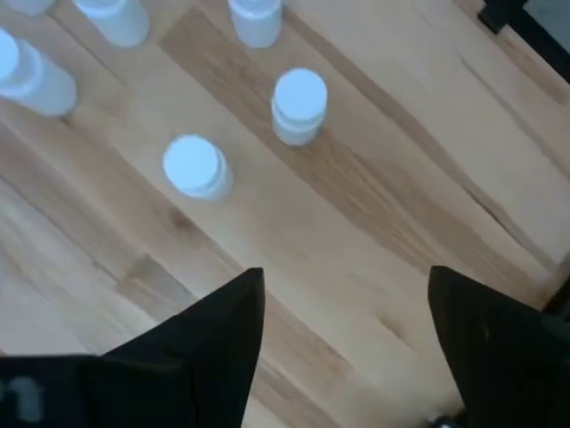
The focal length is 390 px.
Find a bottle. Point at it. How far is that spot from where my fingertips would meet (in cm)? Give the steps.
Where the fingertips would meet: pixel (351, 285), depth ~ 11.0 cm
Bottle: pixel (2, 63), depth ~ 24.3 cm
Ahead = object depth - fingertip depth = 24.3 - 11.0 = 13.3 cm
Right of the fingertips ~ -21.0 cm
Down from the fingertips ~ -11.7 cm
Total distance = sqrt(ahead**2 + right**2 + down**2) = sqrt(13.3**2 + (-21.0)**2 + (-11.7)**2) = 27.5 cm
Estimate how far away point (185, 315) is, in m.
0.074
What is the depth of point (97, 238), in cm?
31.0
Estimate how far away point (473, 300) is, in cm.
8.2
